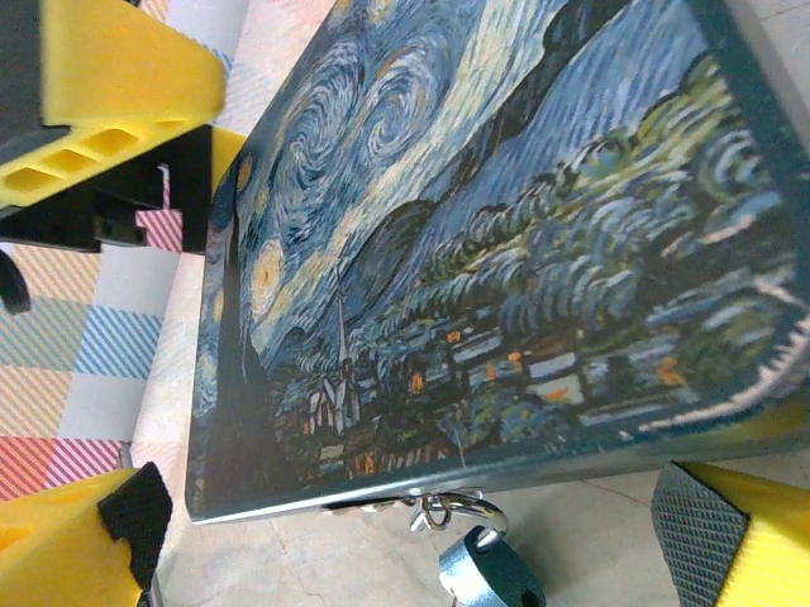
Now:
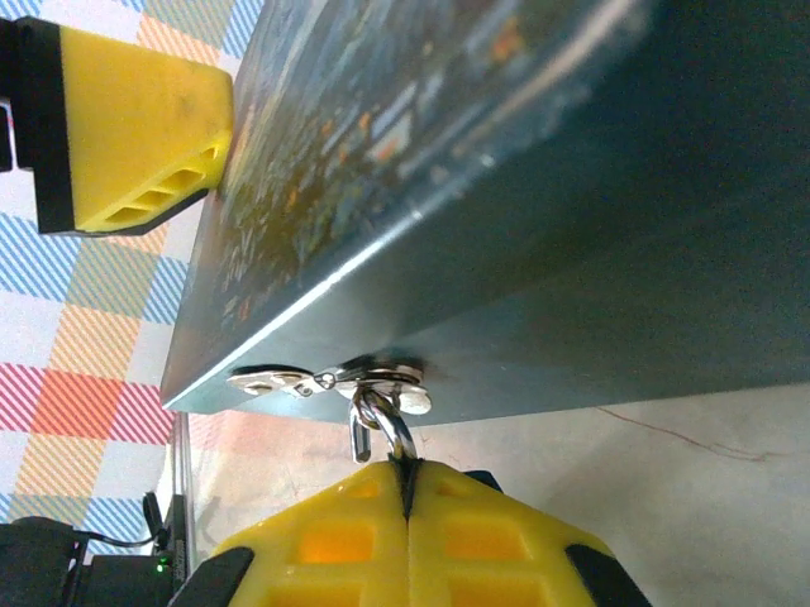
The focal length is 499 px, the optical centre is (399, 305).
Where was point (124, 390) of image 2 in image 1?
[57, 447]
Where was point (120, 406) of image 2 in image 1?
[54, 466]
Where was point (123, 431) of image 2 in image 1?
hidden
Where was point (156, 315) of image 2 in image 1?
[89, 366]
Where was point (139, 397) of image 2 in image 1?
[74, 453]
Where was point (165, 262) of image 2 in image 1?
[96, 311]
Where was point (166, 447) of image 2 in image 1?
hidden
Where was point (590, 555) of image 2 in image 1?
on the gripper
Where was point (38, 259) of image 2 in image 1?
out of view
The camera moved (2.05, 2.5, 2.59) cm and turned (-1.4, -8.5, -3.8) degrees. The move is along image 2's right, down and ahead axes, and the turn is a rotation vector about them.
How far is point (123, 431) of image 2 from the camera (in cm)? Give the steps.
In image 1: hidden, so can't triangulate
Estimated depth ~ 66.0 cm
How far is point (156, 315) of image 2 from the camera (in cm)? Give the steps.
In image 1: (89, 366)
Lens distortion: small
With the camera's turn undone = (89, 366) rotated by (1.4, 8.5, 3.8) degrees = (181, 333)
Disparity in x = 181 - 156 = 25 px
Pixels from centre = 181 - 399 = -218 px
Depth = (focal length * move right - pixels from centre * move ahead) / disparity = (499 * 2.05 - (-218) * 2.59) / 25 = (1022.95 - (-564.62)) / 25 = 1587.57 / 25 = 63.5 cm
